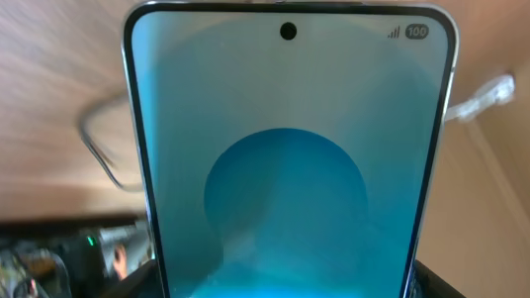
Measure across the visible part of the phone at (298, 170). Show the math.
True size ≈ 6.9 cm
Opposite edges: (142, 170), (431, 170)
Size in pixels = 431 − 142 = 289 px
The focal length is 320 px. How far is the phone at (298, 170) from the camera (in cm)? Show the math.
Distance = focal length × true size / size in pixels = 320 × 6.9 / 289 = 7.6 cm
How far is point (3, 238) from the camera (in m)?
0.386
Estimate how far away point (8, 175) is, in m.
0.270
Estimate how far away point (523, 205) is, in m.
0.778
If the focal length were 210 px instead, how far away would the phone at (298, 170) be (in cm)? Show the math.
Distance = focal length × true size / size in pixels = 210 × 6.9 / 289 = 5.0 cm
